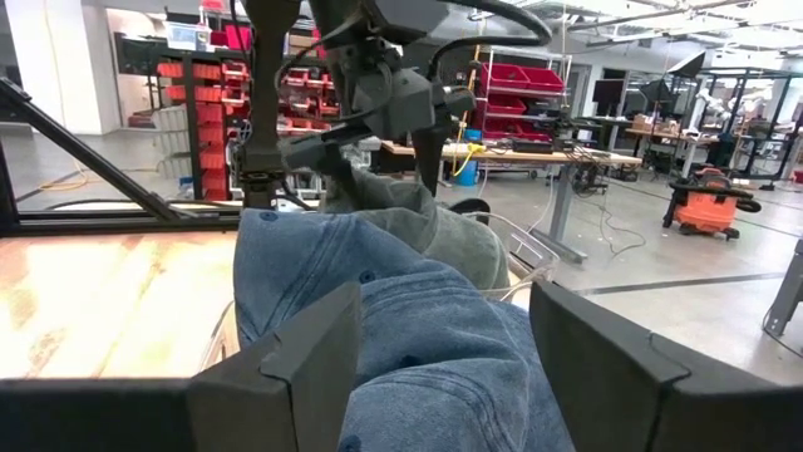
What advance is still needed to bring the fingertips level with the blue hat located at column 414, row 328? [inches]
2.7
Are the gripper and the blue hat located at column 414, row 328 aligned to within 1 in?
nope
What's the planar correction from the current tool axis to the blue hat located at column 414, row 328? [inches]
left by 0.3 and down by 2.2
